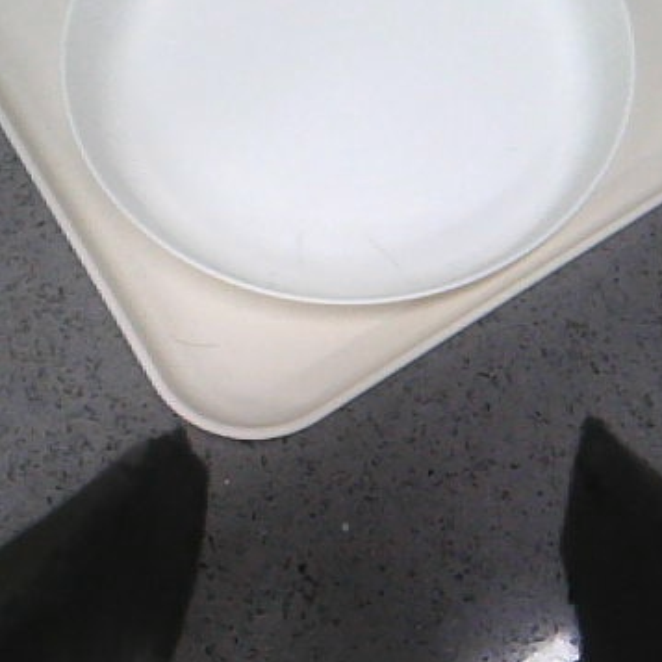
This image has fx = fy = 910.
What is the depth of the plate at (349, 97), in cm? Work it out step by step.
True size ≈ 18.1 cm
Edges: (65, 98), (629, 98)
Size in the image = 629 − 65 = 564 px
Distance = focal length × true size ÷ size in the image = 910 × 18.1 ÷ 564 = 29.2 cm
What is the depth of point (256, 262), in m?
0.285
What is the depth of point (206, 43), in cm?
31.7
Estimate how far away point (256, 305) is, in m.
0.282
